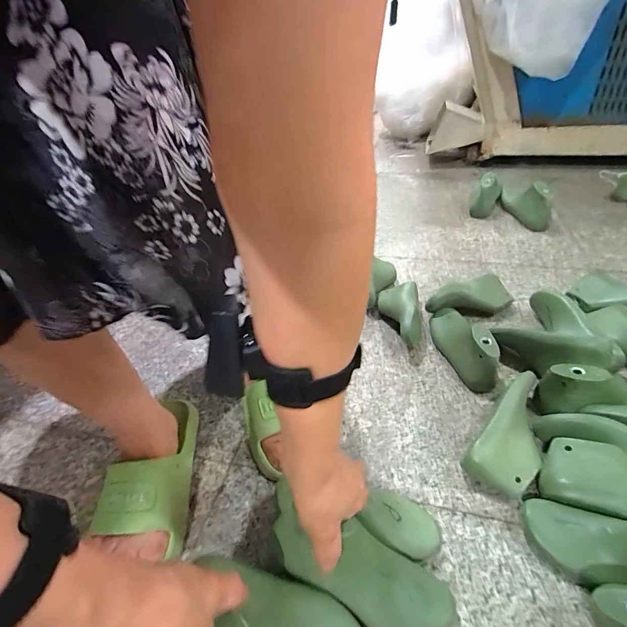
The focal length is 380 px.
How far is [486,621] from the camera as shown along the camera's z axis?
377 millimetres

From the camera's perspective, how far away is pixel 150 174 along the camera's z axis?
256 mm

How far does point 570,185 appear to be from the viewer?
1.144 m

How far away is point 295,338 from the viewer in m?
0.221

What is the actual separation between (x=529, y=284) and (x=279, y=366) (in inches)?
28.51

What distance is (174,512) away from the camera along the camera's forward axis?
1.475 ft

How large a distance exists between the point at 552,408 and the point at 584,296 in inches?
11.30

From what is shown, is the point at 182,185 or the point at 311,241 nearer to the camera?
the point at 311,241

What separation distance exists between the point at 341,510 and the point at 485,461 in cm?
23.0

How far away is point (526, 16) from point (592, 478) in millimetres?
1074

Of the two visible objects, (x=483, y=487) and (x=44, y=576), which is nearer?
(x=44, y=576)

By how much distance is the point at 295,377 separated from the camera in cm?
24.0

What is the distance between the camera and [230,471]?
51.3cm

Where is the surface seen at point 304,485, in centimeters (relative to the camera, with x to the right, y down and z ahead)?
(-0.7, 13.7, 30.2)

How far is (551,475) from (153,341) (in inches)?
26.39

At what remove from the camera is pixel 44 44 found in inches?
9.64

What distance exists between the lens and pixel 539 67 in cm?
98.1

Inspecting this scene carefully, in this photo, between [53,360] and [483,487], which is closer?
[53,360]

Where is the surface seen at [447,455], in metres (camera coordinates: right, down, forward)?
(0.180, 0.191, 0.512)

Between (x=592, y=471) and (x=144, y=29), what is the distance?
1.942ft

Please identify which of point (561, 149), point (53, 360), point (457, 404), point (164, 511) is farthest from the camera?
point (561, 149)

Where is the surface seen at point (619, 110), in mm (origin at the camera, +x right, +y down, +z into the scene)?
(928, -616, 1156)

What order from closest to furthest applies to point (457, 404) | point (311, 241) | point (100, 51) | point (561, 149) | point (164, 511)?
point (311, 241)
point (100, 51)
point (164, 511)
point (457, 404)
point (561, 149)
